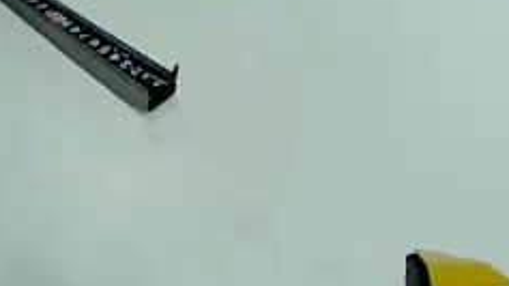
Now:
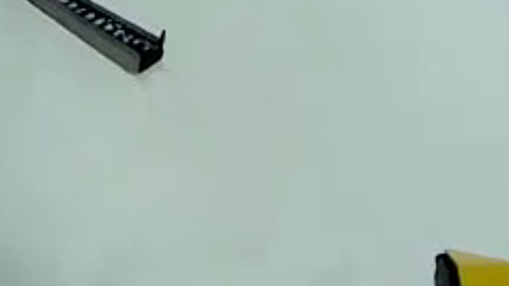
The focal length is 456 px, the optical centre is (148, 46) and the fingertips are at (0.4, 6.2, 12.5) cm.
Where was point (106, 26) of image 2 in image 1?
[112, 56]
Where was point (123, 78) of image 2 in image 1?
[131, 117]
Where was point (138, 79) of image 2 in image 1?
[147, 118]
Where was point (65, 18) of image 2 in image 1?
[67, 44]
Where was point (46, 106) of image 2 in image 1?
[42, 146]
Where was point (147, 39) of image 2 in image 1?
[157, 73]
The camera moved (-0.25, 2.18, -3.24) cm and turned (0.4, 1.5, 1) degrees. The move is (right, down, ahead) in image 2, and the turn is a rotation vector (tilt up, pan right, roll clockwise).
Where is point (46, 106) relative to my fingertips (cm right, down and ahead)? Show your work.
In image 1: (42, 146)
Lens distortion: small
Corrected for the turn = (42, 146) rotated by (-0.4, -1.5, -1) degrees = (31, 152)
Disparity in y = 152 − 106 = 46 px
Pixels from centre = 152 − 46 = 106 px
Depth = (focal length × move down − pixels from centre × move ahead) / disparity = (456 × 2.18 − 106 × (-3.24)) / 46 = (994.08 − (-343.44)) / 46 = 1337.52 / 46 = 29.1 cm
Right of the camera = (x − centre x) × depth / focal length = (46 − 148) × 29.1 / 456 = -6.5 cm
Down from the camera = (y − centre y) × depth / focal length = (106 − 46) × 29.1 / 456 = 3.8 cm
Offset = (right, down, depth) − fingertips = (-6.5, 3.8, 29.1) − (0.4, 6.2, 12.5) = (-6.9, -2.4, 16.6) cm
Between the fingers? no
